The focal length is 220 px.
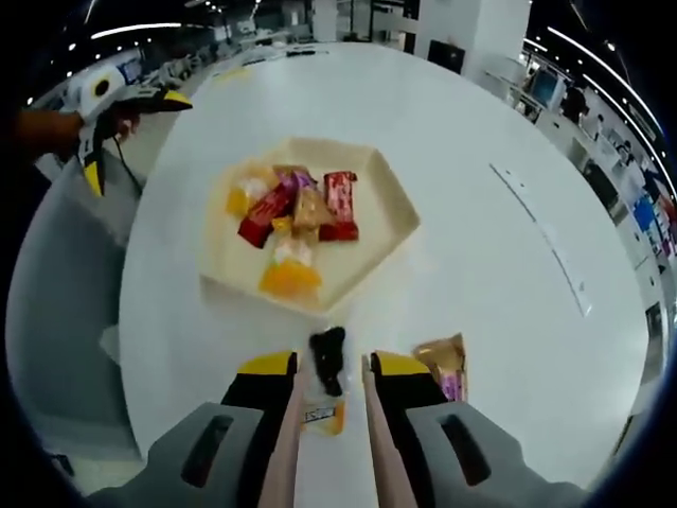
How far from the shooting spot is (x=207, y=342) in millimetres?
161

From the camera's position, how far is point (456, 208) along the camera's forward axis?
24.2 centimetres

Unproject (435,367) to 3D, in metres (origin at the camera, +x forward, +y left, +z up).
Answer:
(0.143, -0.074, -0.086)

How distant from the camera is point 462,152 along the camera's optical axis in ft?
1.02

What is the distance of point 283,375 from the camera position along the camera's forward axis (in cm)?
7.9

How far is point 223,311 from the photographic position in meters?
0.18

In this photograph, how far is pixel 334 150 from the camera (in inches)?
9.86

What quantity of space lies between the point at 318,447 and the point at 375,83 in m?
0.72

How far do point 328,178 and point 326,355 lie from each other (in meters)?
0.17

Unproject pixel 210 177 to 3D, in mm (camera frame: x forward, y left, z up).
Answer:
(266, 179, 108)

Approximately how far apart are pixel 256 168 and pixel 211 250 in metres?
0.11

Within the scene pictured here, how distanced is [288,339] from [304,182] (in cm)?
13.5

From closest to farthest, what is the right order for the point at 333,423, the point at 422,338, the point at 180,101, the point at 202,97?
the point at 333,423 < the point at 422,338 < the point at 180,101 < the point at 202,97

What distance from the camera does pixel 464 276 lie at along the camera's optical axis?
19.7cm

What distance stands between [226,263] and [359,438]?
0.19 m

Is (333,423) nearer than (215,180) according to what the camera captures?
Yes

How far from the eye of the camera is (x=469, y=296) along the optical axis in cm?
18.6

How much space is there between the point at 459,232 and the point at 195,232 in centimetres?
29.6

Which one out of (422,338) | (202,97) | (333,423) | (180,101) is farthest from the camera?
(202,97)

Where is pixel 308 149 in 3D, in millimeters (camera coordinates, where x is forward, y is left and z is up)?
(256, 36, 130)

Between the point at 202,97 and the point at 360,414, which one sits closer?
the point at 360,414

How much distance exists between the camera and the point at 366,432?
130 millimetres

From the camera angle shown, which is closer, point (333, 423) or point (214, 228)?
point (333, 423)
